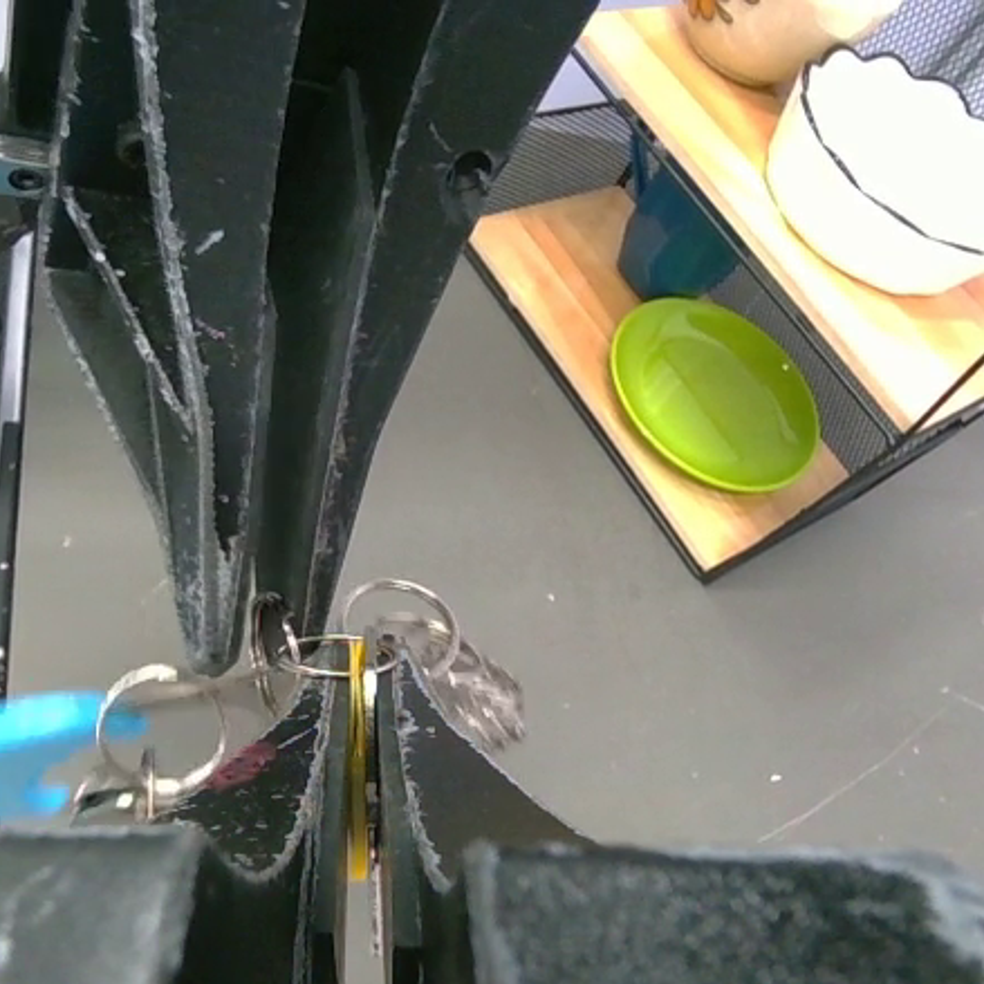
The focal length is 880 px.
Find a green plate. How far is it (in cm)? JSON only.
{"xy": [711, 393], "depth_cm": 57.0}
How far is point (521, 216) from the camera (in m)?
0.622
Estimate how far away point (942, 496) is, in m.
0.636
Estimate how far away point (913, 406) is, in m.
0.399
